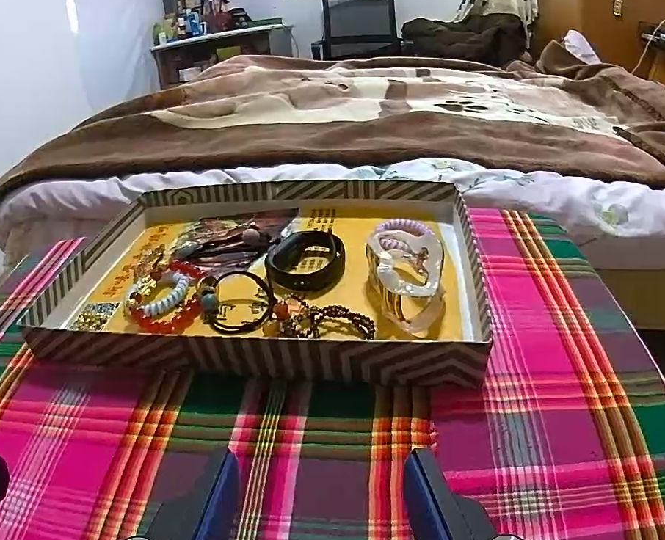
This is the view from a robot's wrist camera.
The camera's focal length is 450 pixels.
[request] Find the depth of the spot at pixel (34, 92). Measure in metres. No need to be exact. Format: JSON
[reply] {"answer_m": 1.45}
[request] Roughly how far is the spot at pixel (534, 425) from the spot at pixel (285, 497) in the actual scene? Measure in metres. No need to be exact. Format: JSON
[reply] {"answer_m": 0.14}
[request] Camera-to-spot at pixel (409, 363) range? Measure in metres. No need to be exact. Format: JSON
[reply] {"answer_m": 0.24}
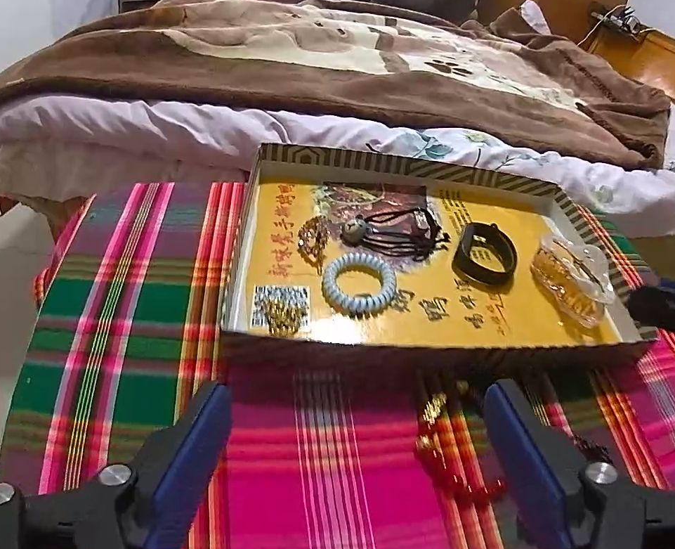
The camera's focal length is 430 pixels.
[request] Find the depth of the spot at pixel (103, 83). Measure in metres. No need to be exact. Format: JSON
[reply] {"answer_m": 0.57}
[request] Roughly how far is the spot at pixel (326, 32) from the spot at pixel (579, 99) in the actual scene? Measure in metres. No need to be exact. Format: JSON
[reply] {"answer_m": 0.87}
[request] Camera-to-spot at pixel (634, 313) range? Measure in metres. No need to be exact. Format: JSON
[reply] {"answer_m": 0.16}
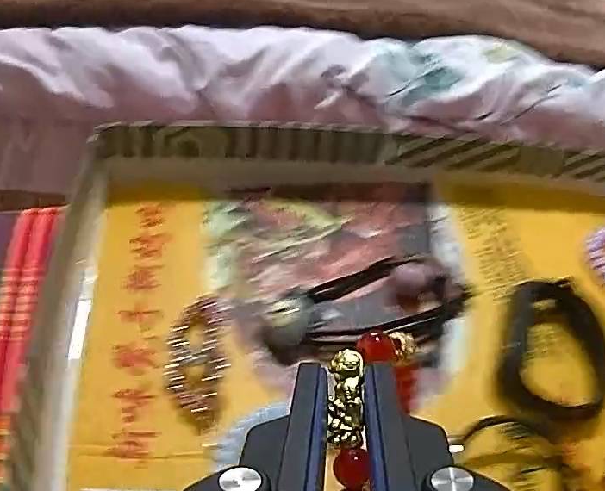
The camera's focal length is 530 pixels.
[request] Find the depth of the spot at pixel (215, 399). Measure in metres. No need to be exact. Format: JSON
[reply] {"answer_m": 0.19}
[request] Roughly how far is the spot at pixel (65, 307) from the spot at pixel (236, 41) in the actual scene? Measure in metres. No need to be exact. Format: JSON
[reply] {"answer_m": 0.35}
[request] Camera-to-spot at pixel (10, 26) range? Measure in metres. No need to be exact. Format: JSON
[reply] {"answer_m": 0.44}
